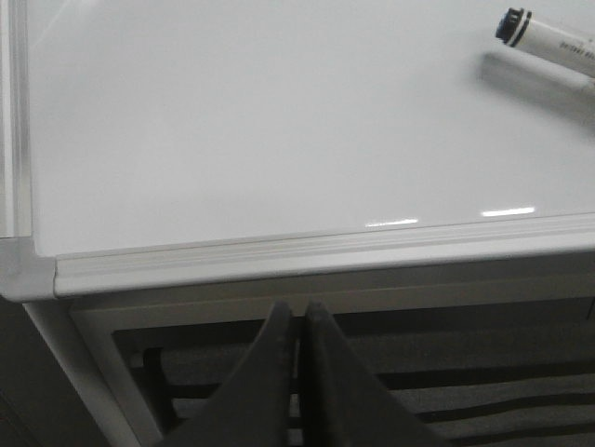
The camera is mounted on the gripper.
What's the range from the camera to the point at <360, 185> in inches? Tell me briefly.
Around 8.7 in.
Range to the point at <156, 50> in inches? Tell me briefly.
Maybe 9.1 in.
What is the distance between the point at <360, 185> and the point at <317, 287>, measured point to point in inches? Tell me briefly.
2.2 in or so.
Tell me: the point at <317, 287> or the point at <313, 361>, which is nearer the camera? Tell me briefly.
The nearer one is the point at <313, 361>.
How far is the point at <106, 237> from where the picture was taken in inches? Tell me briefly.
Its depth is about 9.0 in.
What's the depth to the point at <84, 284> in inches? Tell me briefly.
Estimated at 8.9 in.
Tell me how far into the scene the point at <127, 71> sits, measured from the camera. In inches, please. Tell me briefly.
About 9.2 in.
